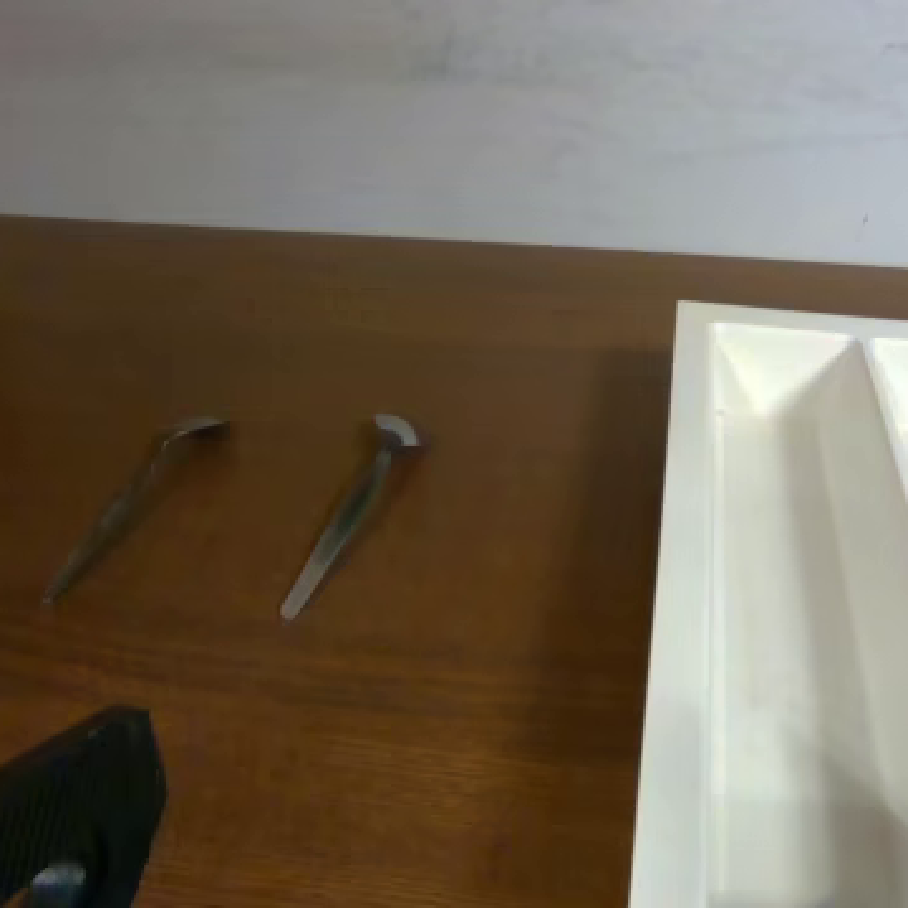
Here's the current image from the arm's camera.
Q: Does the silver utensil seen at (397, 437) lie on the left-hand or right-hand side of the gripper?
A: Left.
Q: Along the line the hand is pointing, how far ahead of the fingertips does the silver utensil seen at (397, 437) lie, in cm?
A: 30.4 cm.
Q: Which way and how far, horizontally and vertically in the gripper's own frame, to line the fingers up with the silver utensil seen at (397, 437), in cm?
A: 8.0 cm left, 10.1 cm down.
